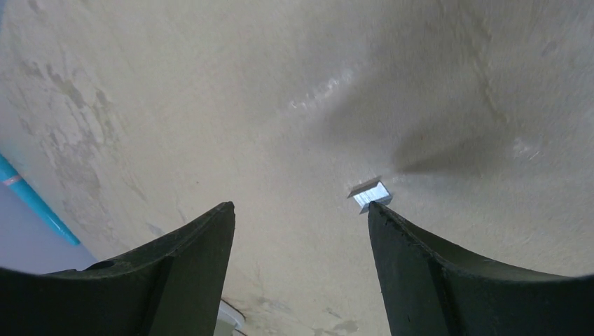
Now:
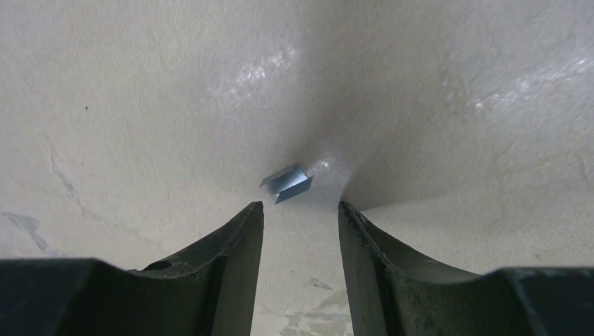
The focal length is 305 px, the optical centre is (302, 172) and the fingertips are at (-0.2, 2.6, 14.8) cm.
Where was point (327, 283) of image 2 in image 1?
[338, 313]
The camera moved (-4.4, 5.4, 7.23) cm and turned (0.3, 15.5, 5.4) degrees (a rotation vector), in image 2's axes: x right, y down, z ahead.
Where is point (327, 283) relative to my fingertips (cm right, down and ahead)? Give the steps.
In image 1: (338, 313)
Lens distortion: small
With the camera's turn undone = (338, 313) rotated by (-0.3, -15.5, -5.4) degrees = (268, 315)
Shift in x = 268 - 327 = -59 px
Pixels from centre = 268 - 302 = -34 px
Depth = (focal length * move right - pixels from centre * move ahead) / shift = (305 * (-4.4) - (-34) * 7.23) / (-59) = (-1342 - (-245.82)) / (-59) = -1096.18 / (-59) = 18.6 cm
Right of the camera = (x - centre x) * depth / focal length = (327 - 302) * 18.6 / 305 = 1.5 cm
Down from the camera = (y - centre y) * depth / focal length = (283 - 172) * 18.6 / 305 = 6.8 cm
From the fingertips = (right, down, depth) - fingertips = (1.5, 6.8, 18.6) - (-0.2, 2.6, 14.8) = (1.7, 4.2, 3.8) cm
If I closed now, would that point be between the fingertips? no
